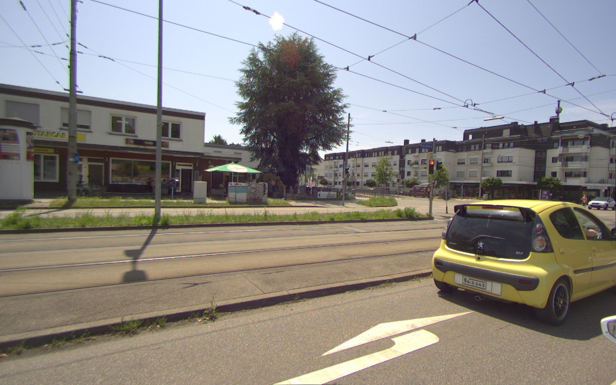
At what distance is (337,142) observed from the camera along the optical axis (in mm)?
41853

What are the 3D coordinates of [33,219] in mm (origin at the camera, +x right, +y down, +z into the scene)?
(-7637, 652, 8699)

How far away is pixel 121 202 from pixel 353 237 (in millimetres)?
15192

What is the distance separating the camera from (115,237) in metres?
7.82

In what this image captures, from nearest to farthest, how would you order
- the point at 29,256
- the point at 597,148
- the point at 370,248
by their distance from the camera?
the point at 29,256, the point at 370,248, the point at 597,148

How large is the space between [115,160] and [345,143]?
28.6 m

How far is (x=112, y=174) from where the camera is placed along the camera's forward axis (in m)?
25.5

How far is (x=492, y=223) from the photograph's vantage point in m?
4.92

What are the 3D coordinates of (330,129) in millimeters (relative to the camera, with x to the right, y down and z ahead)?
(2300, -7094, 35679)

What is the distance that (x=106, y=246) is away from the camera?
6844mm

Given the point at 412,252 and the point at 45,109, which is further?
the point at 45,109

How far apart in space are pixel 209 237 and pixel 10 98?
72.7 feet

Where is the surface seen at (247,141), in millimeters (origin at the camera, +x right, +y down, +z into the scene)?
(-7267, -5952, 36712)

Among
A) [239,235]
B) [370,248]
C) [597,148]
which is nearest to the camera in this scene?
[370,248]

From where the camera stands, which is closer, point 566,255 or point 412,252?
point 566,255

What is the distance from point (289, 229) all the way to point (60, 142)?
20985 mm

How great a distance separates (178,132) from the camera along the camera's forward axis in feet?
85.6

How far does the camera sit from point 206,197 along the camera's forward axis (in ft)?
78.7

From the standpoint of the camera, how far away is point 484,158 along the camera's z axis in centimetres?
6761

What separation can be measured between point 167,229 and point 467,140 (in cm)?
7319

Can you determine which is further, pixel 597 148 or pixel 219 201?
pixel 597 148

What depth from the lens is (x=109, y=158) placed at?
96.5 ft

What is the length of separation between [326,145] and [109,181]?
23826 millimetres
